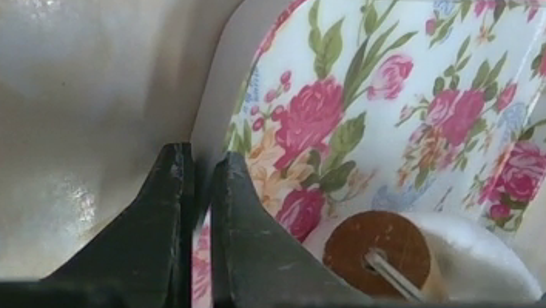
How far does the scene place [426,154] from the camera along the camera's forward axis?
246mm

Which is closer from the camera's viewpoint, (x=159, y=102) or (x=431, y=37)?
(x=159, y=102)

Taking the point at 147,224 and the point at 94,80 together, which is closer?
the point at 147,224

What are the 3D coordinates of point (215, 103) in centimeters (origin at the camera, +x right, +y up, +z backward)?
(-1.3, 1.1, -14.7)

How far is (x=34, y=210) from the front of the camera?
13.4 centimetres

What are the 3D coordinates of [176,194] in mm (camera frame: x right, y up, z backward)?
(-16, -7, -110)

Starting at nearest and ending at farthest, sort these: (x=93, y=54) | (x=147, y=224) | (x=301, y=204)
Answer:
(x=147, y=224)
(x=93, y=54)
(x=301, y=204)

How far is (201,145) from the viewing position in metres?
0.150

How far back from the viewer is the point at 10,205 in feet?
0.422

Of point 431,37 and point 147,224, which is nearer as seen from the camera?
point 147,224

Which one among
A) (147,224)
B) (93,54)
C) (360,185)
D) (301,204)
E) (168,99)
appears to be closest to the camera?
(147,224)

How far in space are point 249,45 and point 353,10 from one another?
0.040 meters

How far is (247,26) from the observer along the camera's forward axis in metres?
0.141

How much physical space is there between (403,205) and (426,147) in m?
0.024

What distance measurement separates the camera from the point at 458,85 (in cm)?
23.5

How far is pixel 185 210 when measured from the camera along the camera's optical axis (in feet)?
0.343

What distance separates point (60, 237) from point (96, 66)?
4.1cm

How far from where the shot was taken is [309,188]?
0.197m

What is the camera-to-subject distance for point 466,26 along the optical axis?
21.7 cm

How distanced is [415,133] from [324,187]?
1.79 inches

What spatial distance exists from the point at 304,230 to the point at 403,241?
1.13 inches

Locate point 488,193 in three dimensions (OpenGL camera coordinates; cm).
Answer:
(9.7, -1.7, -32.1)
